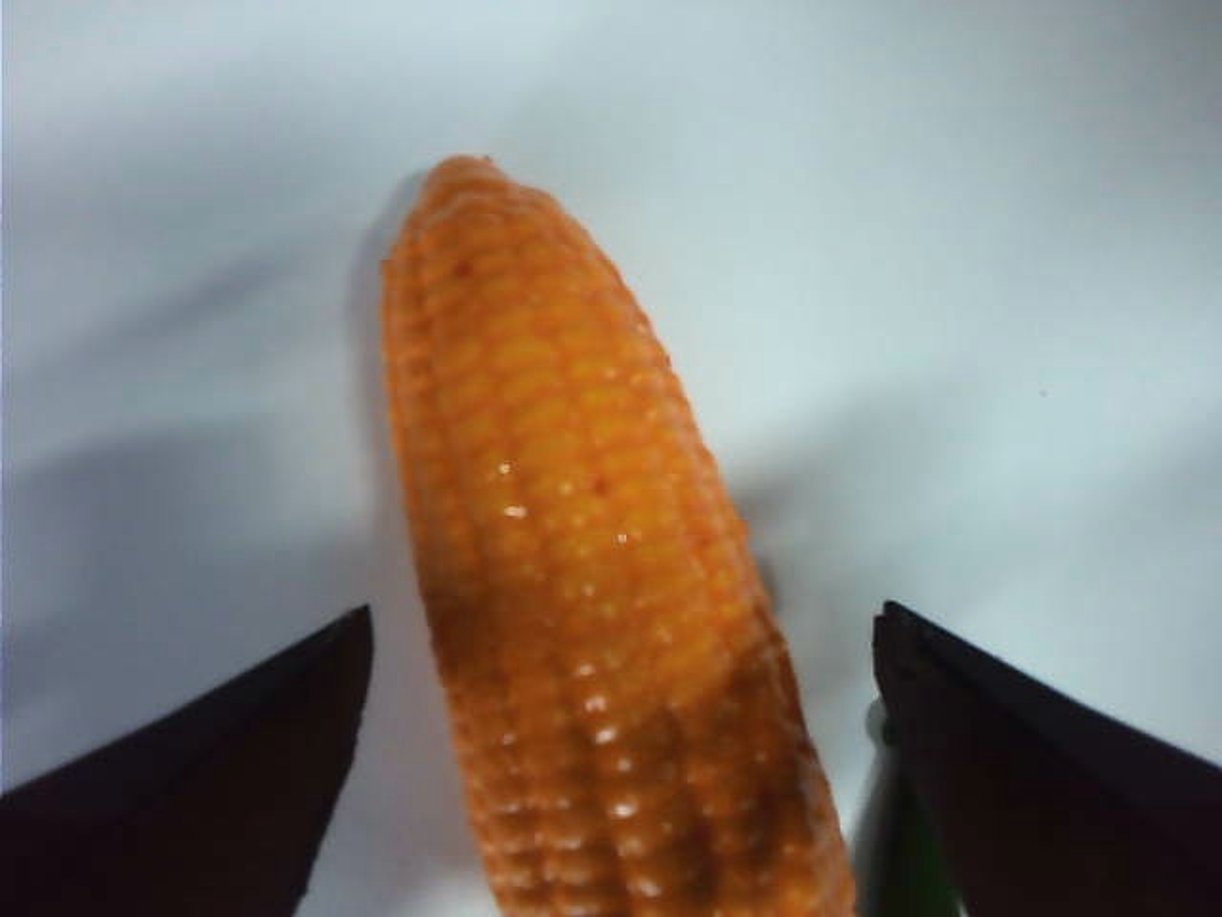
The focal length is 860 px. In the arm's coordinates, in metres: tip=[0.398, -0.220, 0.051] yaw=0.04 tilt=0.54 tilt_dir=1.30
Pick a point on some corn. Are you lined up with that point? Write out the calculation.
Corn: at (646, 782)
Going straight down, the gripper lands at: (625, 635)
Gap right in the image ≈ -0.002 m
Gap up in the image ≈ -0.016 m
Image right, in the arm's axes = (cos(yaw), sin(yaw)) = (cos(0.04), sin(0.04)) = (0.999, 0.040)
Image up, in the arm's axes = (-sin(yaw), cos(yaw)) = (-0.040, 0.999)
Move = gap right * image right + gap up * image up = -0.002 * (0.999, 0.040) + (-0.016) * (-0.040, 0.999) = (-0.001, -0.016) m
New position = tip + move = (0.398, -0.220) + (-0.001, -0.016) = (0.397, -0.236) m
Distance to move = sqrt((-0.001)^2 + (-0.016)^2) = 0.016 m
Lined up (within 0.02 m)? 0.016 < 0.02, so yes
